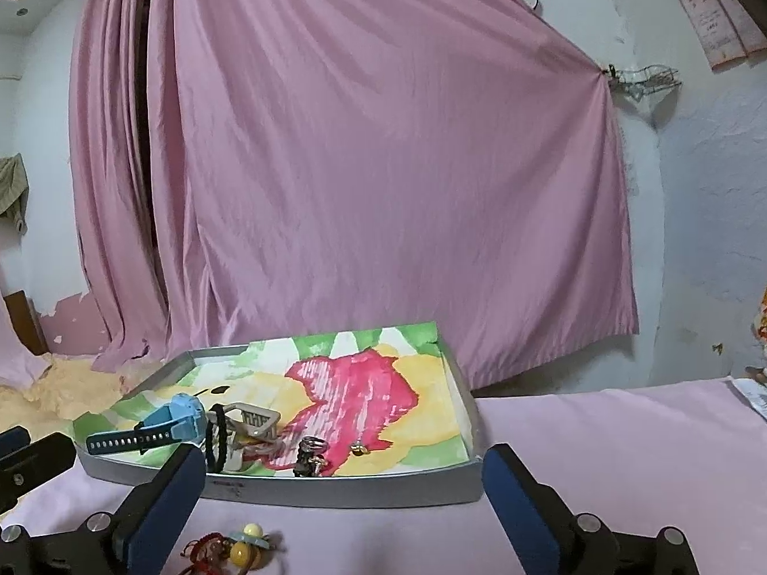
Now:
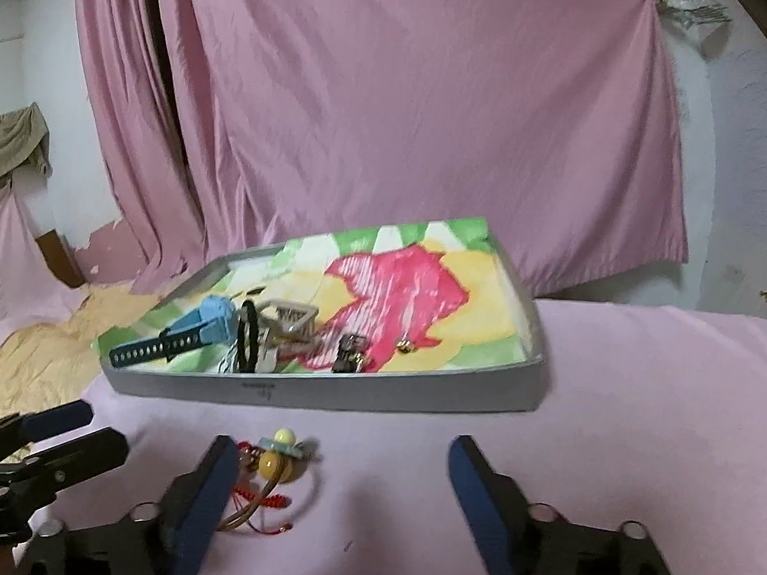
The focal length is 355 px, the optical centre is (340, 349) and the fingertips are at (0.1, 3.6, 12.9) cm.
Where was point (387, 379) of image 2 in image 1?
[343, 481]
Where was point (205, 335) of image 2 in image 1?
[176, 432]
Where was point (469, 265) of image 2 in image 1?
[419, 369]
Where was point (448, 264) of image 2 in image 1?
[400, 369]
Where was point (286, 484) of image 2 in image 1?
[255, 570]
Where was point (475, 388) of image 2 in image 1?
[423, 485]
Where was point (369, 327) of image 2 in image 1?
[326, 430]
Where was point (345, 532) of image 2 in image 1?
out of view
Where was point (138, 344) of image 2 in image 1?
[114, 435]
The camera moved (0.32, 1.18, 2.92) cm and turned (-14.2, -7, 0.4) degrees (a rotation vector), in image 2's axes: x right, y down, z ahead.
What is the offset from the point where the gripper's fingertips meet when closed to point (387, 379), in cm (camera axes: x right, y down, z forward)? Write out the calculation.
Match in image 1: (343, 481)
Lens distortion: small
Without the rotation = (343, 481) rotated by (14.2, 7, -0.4) degrees = (386, 388)
Parallax in y = 388 − 379 = 9 px, too small to triangulate
Depth by eye ≈ 18.4 cm
Right of the camera = (x − centre x) × depth / focal length = (387 − 340) × 18.4 / 355 = 2.4 cm
Down from the camera = (y − centre y) × depth / focal length = (379 − 349) × 18.4 / 355 = 1.6 cm
From the fingertips = (right, down, depth) − fingertips = (2.4, 1.6, 18.4) − (0.1, 3.6, 12.9) = (2.3, -2.0, 5.5) cm
Between the fingers? no
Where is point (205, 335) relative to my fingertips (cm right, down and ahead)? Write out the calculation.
Match in image 1: (176, 432)
Lens distortion: too large to triangulate
Depth by eye ≈ 26.6 cm
Right of the camera ≈ -10.7 cm
Down from the camera ≈ -1.1 cm
From the fingertips = (right, down, depth) − fingertips = (-10.7, -1.1, 26.6) − (0.1, 3.6, 12.9) = (-10.8, -4.7, 13.7) cm
Between the fingers? no
